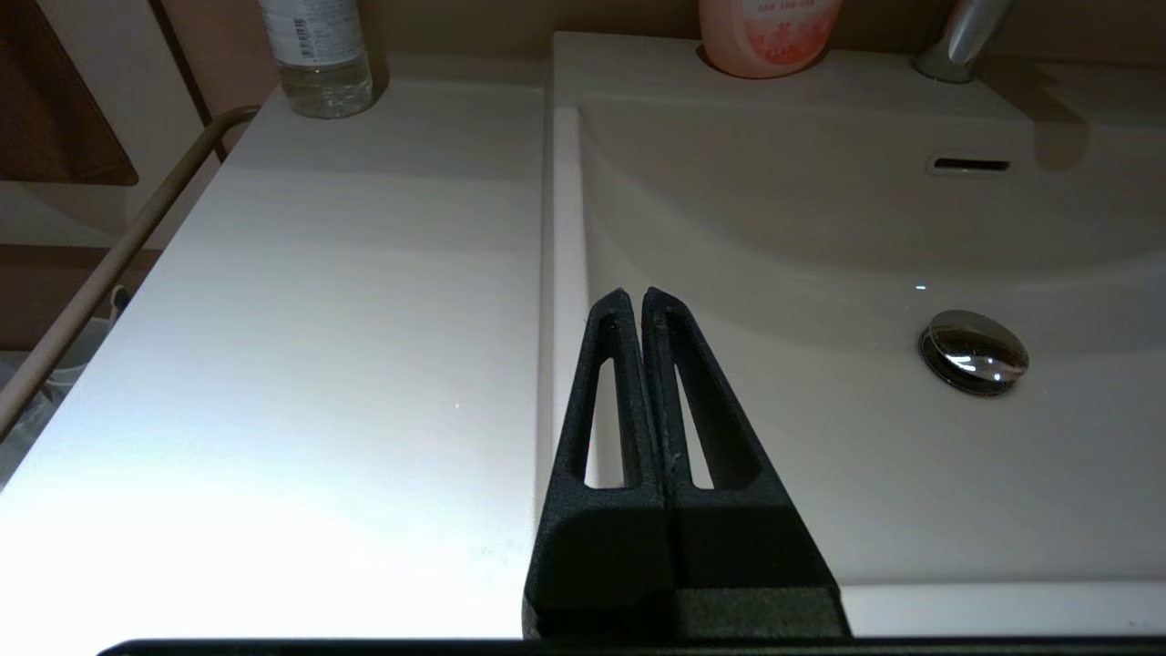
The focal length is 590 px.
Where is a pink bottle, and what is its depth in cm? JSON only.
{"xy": [767, 35], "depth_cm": 40.4}
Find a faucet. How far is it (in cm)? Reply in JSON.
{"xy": [945, 62], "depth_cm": 44.5}
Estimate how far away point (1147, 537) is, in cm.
33.5
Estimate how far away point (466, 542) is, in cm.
24.8
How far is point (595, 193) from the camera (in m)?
0.379
